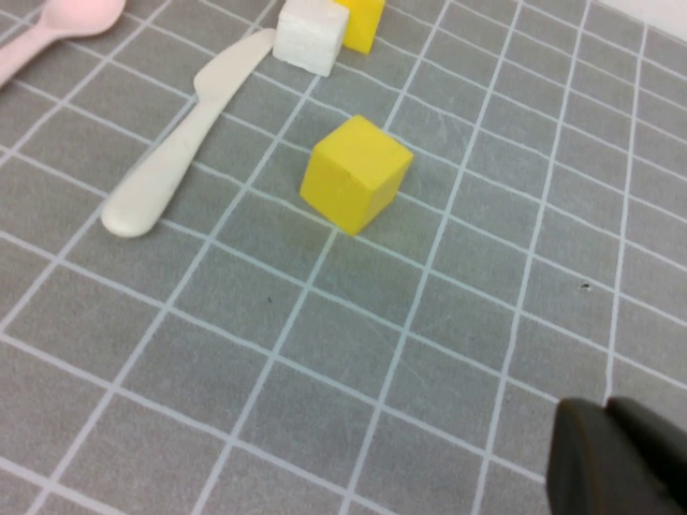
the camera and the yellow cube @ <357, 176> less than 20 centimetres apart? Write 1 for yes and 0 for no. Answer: 0
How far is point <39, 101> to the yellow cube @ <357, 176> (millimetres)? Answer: 158 millimetres
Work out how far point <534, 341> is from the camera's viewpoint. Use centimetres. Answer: 30.9 centimetres
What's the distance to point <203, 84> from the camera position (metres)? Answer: 0.345 metres
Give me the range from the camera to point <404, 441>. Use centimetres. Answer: 26.4 centimetres
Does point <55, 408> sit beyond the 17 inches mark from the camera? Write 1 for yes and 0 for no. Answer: 0
